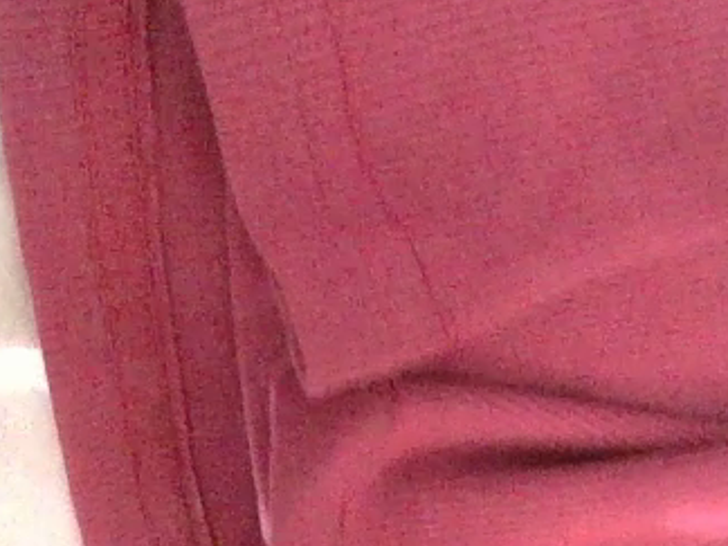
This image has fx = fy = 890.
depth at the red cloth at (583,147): 0.13m
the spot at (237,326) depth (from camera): 0.12m
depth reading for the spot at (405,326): 0.12m
